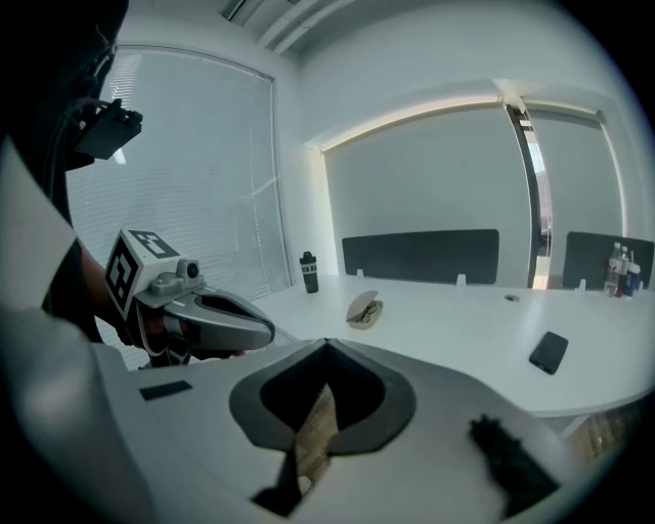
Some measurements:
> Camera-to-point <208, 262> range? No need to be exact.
About 65 cm
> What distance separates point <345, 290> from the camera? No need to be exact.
About 77 cm
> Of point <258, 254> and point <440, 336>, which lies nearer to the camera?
Point <440, 336>
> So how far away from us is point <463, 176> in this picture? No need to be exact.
About 61 cm
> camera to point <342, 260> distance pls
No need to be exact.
About 122 cm
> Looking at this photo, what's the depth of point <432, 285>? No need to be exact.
About 65 cm
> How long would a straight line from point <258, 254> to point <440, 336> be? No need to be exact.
About 90 cm
